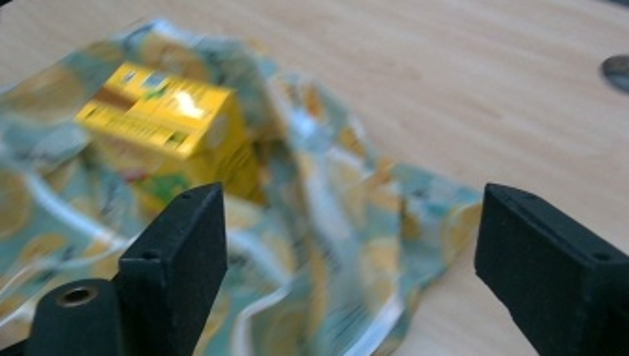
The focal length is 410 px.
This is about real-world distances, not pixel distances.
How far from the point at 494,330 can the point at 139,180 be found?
20.4cm

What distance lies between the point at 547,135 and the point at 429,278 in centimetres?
14.8

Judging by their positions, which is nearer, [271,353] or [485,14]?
[271,353]

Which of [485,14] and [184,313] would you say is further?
[485,14]

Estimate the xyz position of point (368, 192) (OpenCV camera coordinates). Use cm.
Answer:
(3.2, 0.8, 23.7)

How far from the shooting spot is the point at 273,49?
36.5 centimetres

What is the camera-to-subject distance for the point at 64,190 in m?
0.263

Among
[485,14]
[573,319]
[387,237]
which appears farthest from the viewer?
[485,14]

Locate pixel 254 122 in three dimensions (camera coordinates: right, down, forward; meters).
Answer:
(-0.036, -0.033, 0.244)

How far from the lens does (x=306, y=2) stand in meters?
0.402

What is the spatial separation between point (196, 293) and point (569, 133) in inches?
11.85

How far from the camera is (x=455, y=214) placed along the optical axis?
226 millimetres

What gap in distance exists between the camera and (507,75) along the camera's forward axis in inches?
12.90

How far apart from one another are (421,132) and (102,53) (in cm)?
22.5

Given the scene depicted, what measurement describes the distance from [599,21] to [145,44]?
1.238 feet

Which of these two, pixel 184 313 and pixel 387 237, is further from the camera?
pixel 387 237

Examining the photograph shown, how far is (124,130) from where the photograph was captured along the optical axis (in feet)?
0.577

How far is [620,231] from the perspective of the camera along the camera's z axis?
0.812ft

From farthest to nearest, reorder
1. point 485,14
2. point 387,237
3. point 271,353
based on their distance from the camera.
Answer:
point 485,14
point 387,237
point 271,353

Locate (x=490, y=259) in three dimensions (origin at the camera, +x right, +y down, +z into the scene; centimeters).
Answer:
(4.2, 1.9, 9.6)

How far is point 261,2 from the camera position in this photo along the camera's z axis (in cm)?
40.7

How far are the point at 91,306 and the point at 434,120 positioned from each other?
11.04 inches

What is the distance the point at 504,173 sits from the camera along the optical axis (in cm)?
27.6
